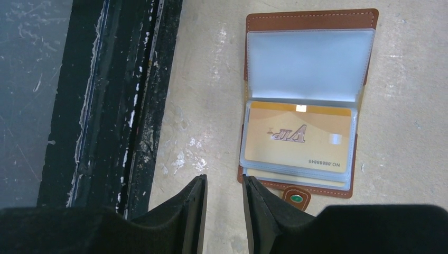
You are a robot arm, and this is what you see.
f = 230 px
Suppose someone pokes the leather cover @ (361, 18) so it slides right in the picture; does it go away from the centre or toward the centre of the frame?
away from the centre
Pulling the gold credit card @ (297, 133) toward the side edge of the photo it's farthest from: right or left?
left
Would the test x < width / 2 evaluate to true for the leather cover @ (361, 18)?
no
